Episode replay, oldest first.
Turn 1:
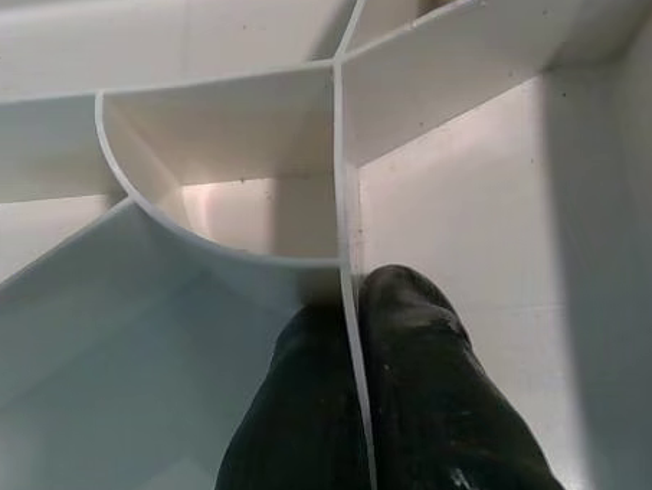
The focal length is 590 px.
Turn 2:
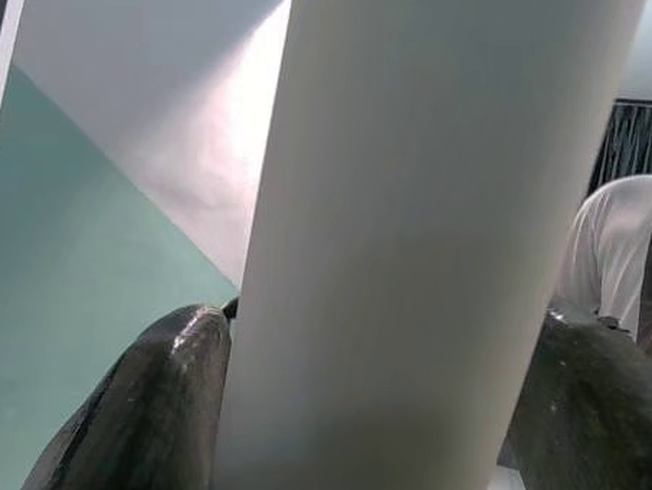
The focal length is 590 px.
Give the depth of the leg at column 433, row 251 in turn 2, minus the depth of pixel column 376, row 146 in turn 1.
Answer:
-5.4 cm
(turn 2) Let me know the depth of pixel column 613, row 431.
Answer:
6.4 cm
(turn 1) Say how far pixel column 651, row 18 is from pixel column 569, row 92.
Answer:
2.7 cm
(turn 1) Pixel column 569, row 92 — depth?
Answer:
12.0 cm
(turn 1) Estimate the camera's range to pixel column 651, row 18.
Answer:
9.4 cm
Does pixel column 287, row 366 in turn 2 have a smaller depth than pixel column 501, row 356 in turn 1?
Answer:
yes
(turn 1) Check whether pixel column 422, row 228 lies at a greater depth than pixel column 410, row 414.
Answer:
yes
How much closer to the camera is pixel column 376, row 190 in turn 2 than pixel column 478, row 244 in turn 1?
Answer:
4.9 cm
